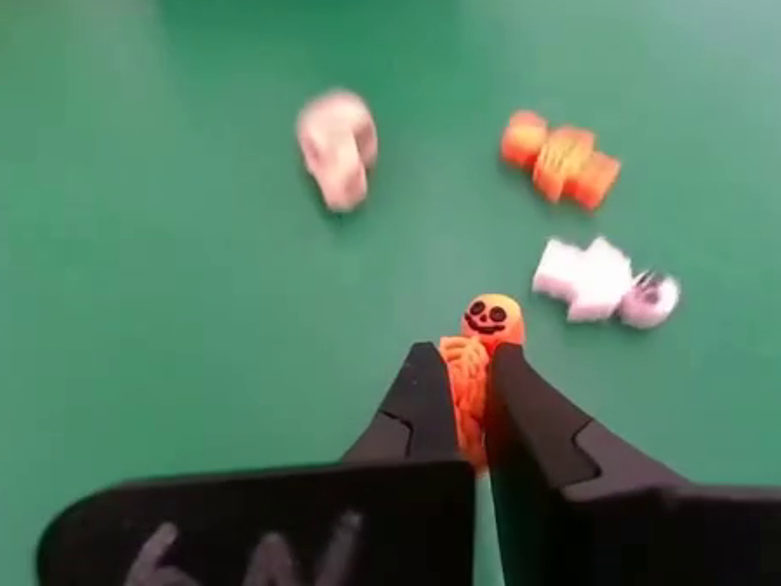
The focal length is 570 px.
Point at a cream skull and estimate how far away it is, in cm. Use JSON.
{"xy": [336, 145], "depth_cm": 15.4}
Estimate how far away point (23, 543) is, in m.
0.124
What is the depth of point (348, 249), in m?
0.166
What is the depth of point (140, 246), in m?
0.163
